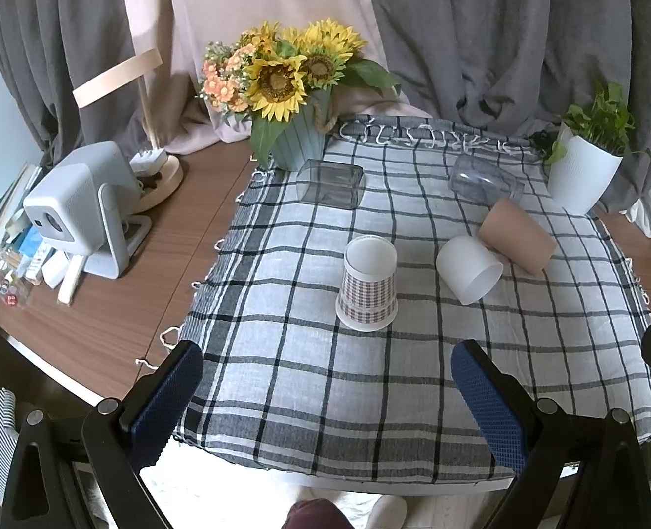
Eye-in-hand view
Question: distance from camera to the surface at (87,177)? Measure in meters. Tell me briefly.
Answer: 0.305 m from the camera.

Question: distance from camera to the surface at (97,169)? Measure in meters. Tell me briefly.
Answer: 0.318 m from the camera.

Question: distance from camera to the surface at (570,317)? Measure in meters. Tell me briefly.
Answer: 0.307 m from the camera.

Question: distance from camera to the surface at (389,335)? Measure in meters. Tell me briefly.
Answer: 0.326 m from the camera.

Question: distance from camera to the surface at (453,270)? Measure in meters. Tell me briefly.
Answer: 0.322 m from the camera.

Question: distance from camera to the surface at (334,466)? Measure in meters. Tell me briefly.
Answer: 0.240 m from the camera.

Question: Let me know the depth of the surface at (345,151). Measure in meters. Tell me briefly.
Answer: 0.575 m, roughly.

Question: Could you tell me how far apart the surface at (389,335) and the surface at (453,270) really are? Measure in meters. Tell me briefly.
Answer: 0.102 m or so.

